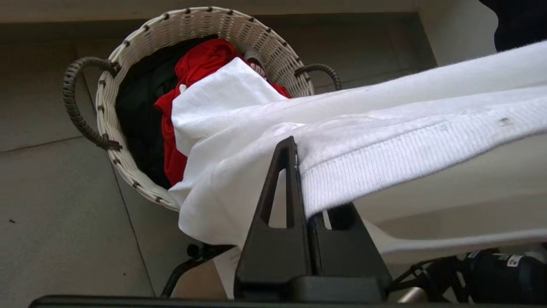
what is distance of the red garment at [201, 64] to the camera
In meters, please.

I'd say 0.497 m.

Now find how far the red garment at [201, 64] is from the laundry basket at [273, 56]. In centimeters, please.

15.5 cm or so.

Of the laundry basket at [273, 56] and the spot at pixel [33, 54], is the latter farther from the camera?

yes

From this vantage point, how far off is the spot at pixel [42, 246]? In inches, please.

Approximately 24.2 in.

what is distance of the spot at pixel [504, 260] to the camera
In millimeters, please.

The depth is 452 mm.

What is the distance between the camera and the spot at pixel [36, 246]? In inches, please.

It's about 24.0 in away.

